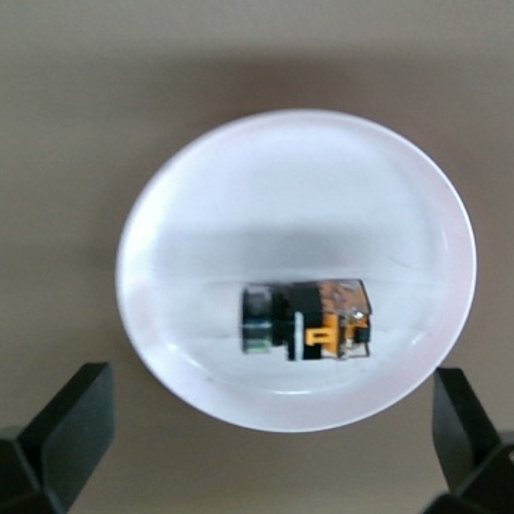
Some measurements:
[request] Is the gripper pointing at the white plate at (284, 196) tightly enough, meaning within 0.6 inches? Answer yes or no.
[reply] no
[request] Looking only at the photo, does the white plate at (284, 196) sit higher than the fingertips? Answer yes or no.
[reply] yes
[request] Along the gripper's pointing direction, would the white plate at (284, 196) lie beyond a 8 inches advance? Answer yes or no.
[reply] no
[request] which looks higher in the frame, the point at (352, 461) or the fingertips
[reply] the fingertips
